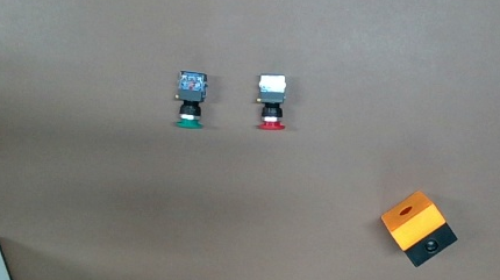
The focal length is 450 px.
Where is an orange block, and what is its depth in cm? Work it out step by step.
Pixel: (419, 228)
Edge pixels: (401, 202), (436, 253)
Size in the image = sqrt((436 - 401)^2 + (253 - 202)^2) = 62 px
Actual size ≈ 8.8 cm
Depth = focal length * actual size / size in the image = 450 * 8.8 / 62 = 63.9 cm
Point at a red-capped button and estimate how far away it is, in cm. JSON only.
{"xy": [270, 100], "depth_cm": 62.9}
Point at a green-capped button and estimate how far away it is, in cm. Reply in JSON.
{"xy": [188, 98], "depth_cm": 62.2}
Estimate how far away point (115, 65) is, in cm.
64.1
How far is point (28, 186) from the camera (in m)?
0.669
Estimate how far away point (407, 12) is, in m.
0.636
